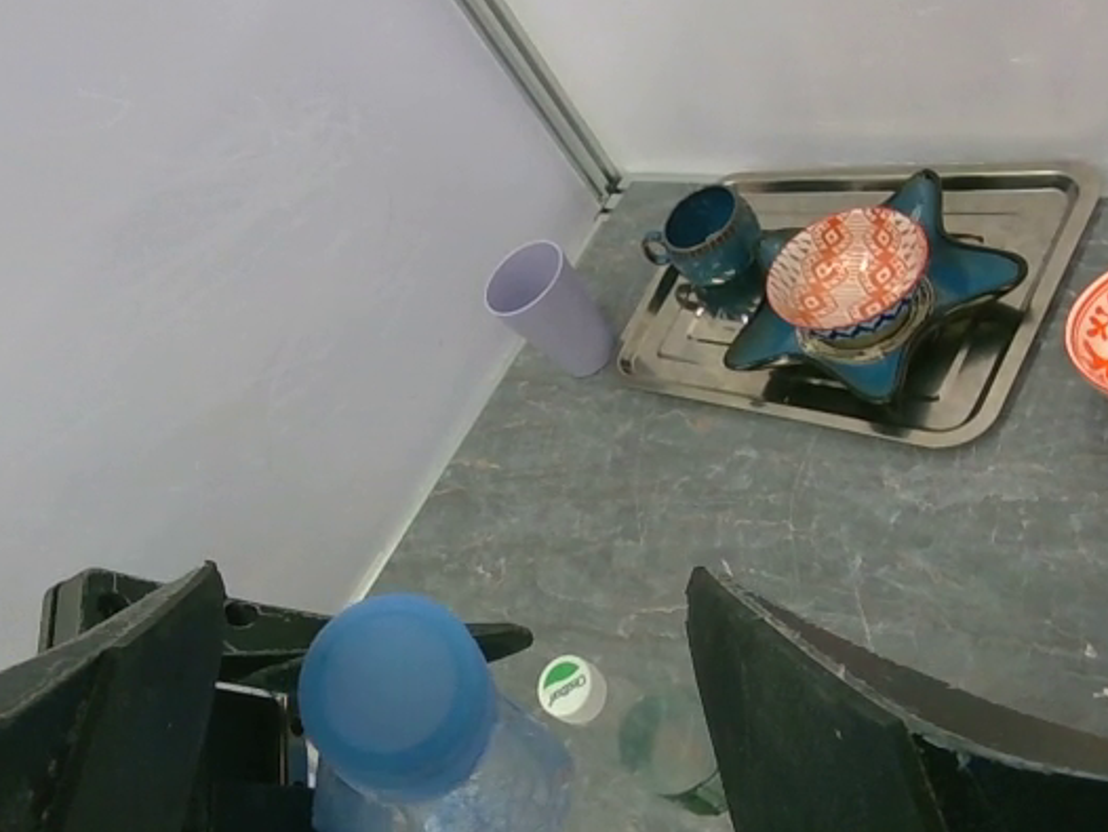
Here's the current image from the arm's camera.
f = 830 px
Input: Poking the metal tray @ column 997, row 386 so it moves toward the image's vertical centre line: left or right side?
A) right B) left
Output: A) right
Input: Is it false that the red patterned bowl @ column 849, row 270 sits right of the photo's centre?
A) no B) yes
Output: A) no
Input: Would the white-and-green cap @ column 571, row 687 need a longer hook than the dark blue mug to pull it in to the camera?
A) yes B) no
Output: B) no
